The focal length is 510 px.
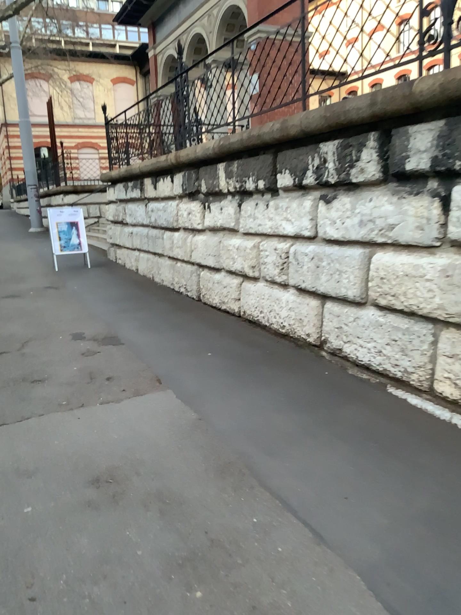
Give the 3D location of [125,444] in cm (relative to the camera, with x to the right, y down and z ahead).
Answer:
(-61, 83, 298)

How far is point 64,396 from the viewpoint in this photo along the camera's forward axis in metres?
3.72

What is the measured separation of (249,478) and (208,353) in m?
2.02

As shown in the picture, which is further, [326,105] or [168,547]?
[326,105]

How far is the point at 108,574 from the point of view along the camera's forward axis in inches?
78.0

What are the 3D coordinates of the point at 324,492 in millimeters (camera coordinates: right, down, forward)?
(452, 914, 2455)

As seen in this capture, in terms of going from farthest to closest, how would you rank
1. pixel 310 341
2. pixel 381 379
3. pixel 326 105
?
pixel 310 341
pixel 326 105
pixel 381 379

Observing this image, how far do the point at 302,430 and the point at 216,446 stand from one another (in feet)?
1.78

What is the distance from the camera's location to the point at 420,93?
3.09 m

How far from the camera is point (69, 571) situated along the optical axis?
6.55 ft

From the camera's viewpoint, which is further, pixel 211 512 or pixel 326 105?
pixel 326 105

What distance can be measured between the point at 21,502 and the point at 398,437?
2.03m

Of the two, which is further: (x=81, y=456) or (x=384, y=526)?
(x=81, y=456)

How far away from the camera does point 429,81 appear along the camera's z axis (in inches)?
118

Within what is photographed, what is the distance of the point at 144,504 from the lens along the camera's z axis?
94.9 inches

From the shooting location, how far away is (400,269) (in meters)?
3.45

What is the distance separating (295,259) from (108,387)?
6.42ft

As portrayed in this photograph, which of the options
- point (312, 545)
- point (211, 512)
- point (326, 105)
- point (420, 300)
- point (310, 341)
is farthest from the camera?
point (310, 341)

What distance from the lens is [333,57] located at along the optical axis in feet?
13.3

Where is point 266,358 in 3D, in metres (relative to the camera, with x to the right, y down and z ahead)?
(0.32, 0.49, 4.38)

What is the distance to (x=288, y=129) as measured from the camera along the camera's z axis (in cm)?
449

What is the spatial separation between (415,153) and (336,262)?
106 centimetres

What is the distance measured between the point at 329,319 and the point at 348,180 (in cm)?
112
